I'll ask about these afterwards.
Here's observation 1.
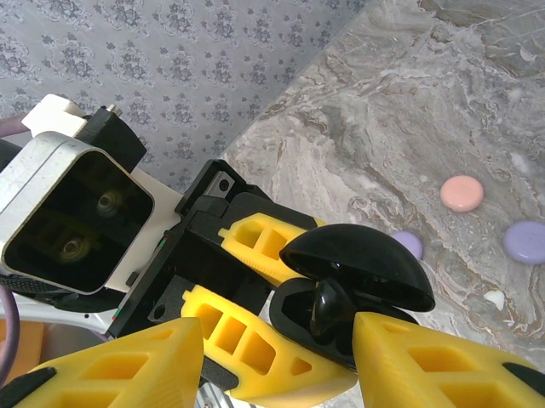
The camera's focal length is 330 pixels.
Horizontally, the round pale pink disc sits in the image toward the right.
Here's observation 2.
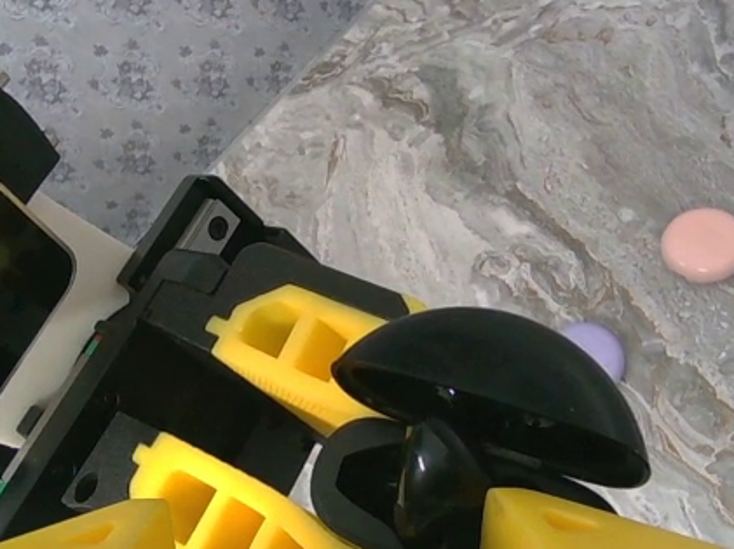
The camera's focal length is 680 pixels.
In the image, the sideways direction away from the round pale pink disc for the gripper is left.
